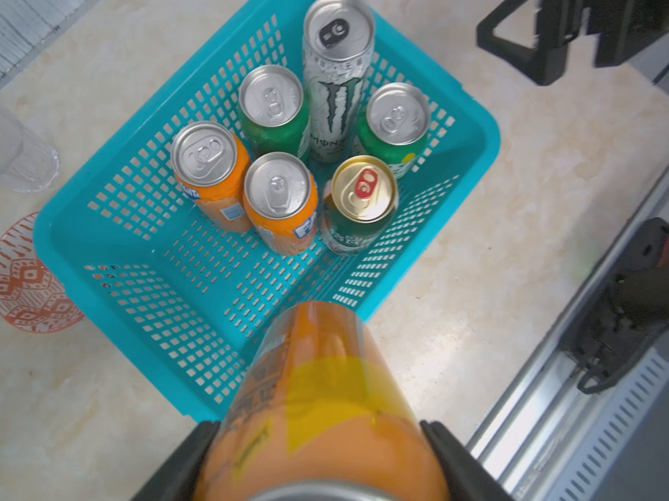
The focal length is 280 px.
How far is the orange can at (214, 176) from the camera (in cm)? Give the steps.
Physical span ~ 5.4 cm
Edges: (176, 178), (244, 176)
Apparent span = sqrt((244 - 176)**2 + (178 - 176)**2) = 68 px
Depth = focal length * physical span / apparent span = 280 * 5.4 / 68 = 22.2 cm
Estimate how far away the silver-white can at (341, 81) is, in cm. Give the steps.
Physical span ~ 5.0 cm
Edges: (304, 81), (365, 81)
Apparent span = 365 - 304 = 61 px
Depth = focal length * physical span / apparent span = 280 * 5.0 / 61 = 23.0 cm
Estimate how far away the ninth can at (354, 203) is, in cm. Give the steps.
Physical span ~ 5.8 cm
Edges: (328, 181), (383, 229)
Apparent span = sqrt((383 - 328)**2 + (229 - 181)**2) = 73 px
Depth = focal length * physical span / apparent span = 280 * 5.8 / 73 = 22.2 cm
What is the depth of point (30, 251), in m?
0.303
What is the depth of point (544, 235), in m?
0.349
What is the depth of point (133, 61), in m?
0.364
